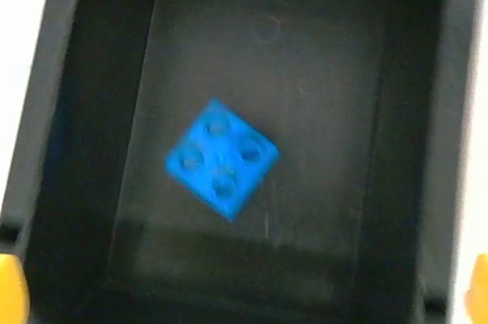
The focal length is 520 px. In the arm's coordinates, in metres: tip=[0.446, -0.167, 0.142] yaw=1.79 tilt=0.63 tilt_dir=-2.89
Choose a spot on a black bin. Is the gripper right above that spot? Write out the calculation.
Black bin: pixel (90, 34)
Where the gripper would land: (248, 224)
Offset right in the picture ~ -0.049 m
Offset up in the picture ~ 0.064 m
Picture right, in the arm's axes = (cos(yaw), sin(yaw)) = (cos(1.79), sin(1.79)) = (-0.217, 0.976)
Picture up, in the arm's axes = (-sin(yaw), cos(yaw)) = (-0.976, -0.217)
Move = offset right * picture right + offset up * picture up = -0.049 * (-0.217, 0.976) + 0.064 * (-0.976, -0.217) = (-0.052, -0.062) m
New position = tip + move = (0.446, -0.167) + (-0.052, -0.062) = (0.394, -0.229) m
Distance to move = sqrt((-0.052)**2 + (-0.062)**2) = 0.081 m
Lined up (within 0.02 m)? 0.081 >= 0.02, so no
